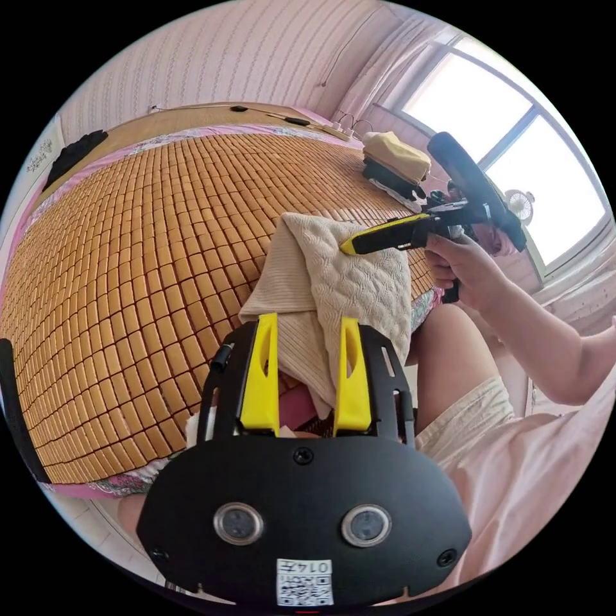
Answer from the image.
From the lens, the point at (x=444, y=177) is about 95.3 cm away.
The point at (x=240, y=203) sits deeper in the scene than the point at (x=435, y=432), by 8.9 cm.
A straight line from the bamboo mat at (x=161, y=224) to the point at (x=241, y=285) would be 21.0 cm long.
The range from the camera to the bamboo mat at (x=161, y=224) is 23.8 cm.
